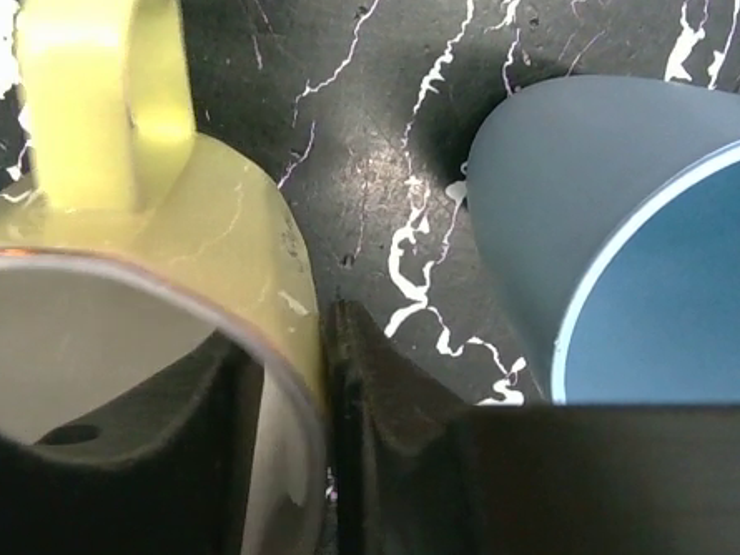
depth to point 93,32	3.3 inches
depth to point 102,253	3.6 inches
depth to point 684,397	6.2 inches
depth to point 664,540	1.3 inches
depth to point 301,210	8.2 inches
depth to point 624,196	4.3 inches
